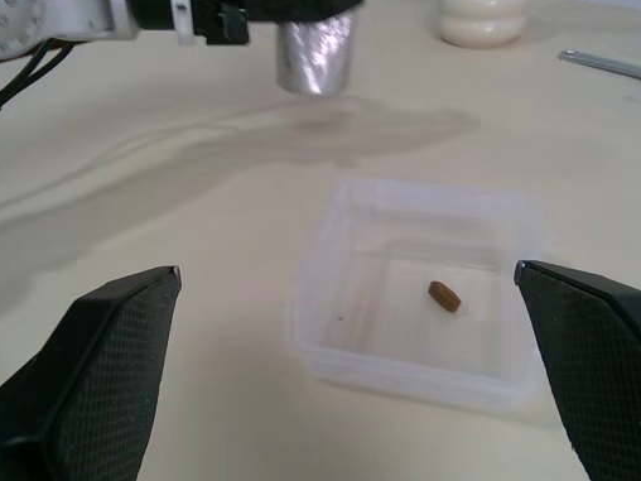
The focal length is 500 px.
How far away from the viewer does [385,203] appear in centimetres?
32.2

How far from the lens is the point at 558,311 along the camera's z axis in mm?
87

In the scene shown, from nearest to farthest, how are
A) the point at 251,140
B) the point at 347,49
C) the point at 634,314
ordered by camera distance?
the point at 634,314 < the point at 347,49 < the point at 251,140

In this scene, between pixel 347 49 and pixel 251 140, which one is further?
pixel 251 140

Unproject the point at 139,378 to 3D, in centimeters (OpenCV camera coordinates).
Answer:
(-2.9, 2.2, 7.9)

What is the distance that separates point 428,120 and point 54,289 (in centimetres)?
31.4

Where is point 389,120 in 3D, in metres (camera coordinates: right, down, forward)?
(0.059, -0.104, 0.430)

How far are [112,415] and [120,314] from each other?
0.046 feet

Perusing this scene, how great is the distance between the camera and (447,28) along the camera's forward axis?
560mm

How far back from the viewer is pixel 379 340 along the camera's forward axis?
0.804 ft

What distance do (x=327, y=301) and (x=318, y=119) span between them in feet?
0.718

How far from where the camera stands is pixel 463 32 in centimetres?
54.9

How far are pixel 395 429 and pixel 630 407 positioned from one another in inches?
5.91

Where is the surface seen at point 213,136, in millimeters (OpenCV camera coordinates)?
(-91, -88, 420)

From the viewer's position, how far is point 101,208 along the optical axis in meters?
0.346

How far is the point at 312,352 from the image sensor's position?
8.89 inches

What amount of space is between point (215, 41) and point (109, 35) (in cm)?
6.0

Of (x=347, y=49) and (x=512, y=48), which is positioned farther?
(x=512, y=48)

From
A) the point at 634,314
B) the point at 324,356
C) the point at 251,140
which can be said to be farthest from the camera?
the point at 251,140

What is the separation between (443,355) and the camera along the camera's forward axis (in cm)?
23.6

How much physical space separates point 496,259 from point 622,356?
22.2 cm

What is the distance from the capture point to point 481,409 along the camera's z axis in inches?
8.34

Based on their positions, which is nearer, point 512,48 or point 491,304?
point 491,304
